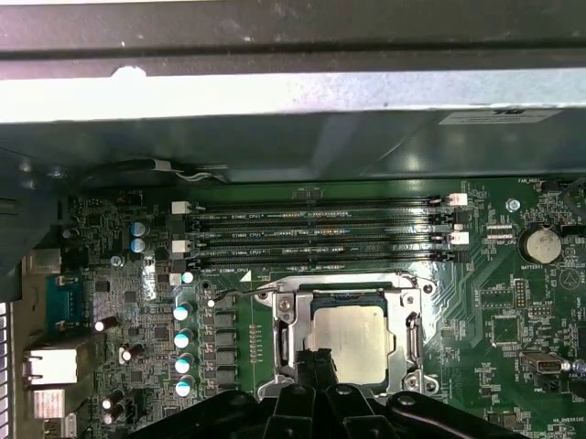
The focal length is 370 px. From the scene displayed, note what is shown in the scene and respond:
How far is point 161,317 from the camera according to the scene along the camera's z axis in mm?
205

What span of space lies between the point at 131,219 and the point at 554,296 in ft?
0.815

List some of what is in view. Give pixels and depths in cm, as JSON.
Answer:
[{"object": "case wall", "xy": [276, 96], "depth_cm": 5.9}]

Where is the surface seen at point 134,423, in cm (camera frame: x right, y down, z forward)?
(-8.7, 11.1, 19.9)

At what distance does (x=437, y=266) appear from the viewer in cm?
20.8

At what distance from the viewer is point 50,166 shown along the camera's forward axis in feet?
0.470

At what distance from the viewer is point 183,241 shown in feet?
0.616

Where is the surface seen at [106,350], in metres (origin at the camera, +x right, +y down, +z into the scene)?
(-0.104, 0.072, 0.204)

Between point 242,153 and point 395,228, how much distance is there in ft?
0.334

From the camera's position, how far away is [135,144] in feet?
0.429

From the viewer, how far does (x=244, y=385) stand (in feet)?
0.672

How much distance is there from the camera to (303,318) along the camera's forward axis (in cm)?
19.9

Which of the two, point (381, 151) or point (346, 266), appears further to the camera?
point (346, 266)

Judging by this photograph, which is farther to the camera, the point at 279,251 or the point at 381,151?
the point at 279,251

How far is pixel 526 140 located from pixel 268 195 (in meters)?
0.125

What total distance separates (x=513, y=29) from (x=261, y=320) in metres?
0.179

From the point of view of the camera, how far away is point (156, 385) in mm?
204

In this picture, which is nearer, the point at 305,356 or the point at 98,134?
the point at 98,134
